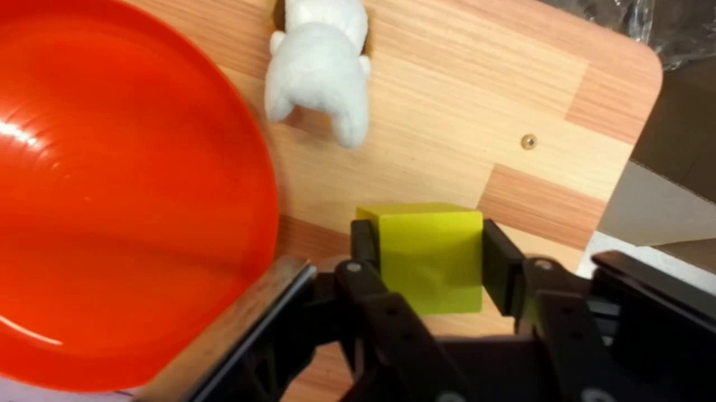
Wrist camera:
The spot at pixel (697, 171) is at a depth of 60.4 centimeters.
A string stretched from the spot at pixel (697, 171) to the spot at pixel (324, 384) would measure 65.4 centimeters.
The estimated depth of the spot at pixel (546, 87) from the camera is 20.4 centimeters.
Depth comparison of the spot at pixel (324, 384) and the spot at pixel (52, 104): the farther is the spot at pixel (324, 384).
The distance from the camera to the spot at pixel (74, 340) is 21.6 centimeters.
